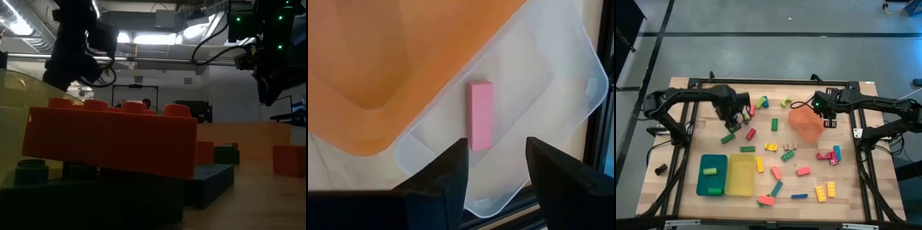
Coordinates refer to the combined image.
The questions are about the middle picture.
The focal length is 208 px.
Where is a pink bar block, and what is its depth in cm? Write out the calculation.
Pixel: (481, 115)
Endpoints: (479, 80), (479, 151)
Apparent size = 151 - 80 = 71 px
Actual size: about 7.9 cm
Distance from the camera = focal length * actual size / apparent size = 208 * 7.9 / 71 = 23.1 cm
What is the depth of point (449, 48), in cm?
20.2
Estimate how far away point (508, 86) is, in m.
0.24
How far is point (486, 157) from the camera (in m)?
0.26
